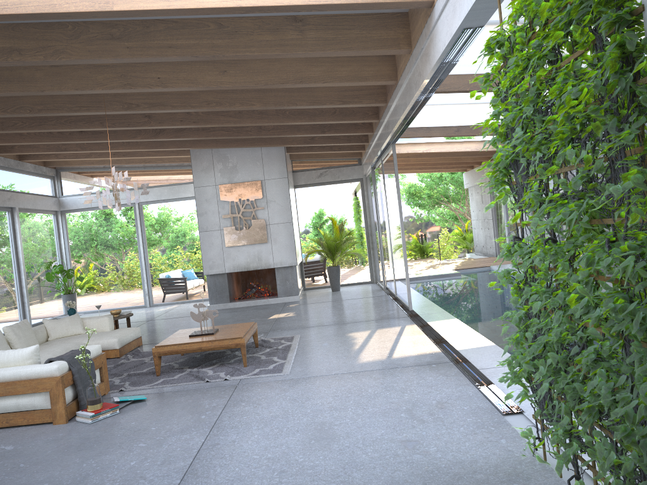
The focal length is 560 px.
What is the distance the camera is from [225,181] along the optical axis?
12.1 metres

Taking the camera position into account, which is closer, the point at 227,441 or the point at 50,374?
the point at 227,441

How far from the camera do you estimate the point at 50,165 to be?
13701 mm

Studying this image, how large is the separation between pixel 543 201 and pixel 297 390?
3235mm

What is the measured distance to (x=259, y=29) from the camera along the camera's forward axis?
5.58 m

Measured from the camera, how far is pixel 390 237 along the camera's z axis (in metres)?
10.8

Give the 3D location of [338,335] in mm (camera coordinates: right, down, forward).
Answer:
(211, 1268, 7626)

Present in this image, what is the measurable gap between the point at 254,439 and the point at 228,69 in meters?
4.51

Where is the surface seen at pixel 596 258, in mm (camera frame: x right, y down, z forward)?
(959, 57, 1966)

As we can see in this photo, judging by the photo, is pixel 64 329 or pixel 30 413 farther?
pixel 64 329

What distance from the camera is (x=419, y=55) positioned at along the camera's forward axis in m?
5.33

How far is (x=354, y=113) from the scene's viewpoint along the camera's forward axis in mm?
9109

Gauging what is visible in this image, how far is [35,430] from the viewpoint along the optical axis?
4.79m

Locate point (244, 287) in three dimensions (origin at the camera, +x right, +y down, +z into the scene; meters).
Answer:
(-2.00, 1.13, 14.23)

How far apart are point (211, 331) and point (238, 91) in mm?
3437

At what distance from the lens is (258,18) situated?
558cm

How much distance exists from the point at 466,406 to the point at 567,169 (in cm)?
244

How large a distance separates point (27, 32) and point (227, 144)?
19.5 feet

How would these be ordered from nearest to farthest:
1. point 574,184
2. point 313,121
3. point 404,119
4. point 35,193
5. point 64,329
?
1. point 574,184
2. point 404,119
3. point 64,329
4. point 313,121
5. point 35,193

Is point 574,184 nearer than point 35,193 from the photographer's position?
Yes

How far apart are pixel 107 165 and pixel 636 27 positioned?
46.5ft

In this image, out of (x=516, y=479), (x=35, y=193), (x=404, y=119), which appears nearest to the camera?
(x=516, y=479)

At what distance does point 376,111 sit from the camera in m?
9.11
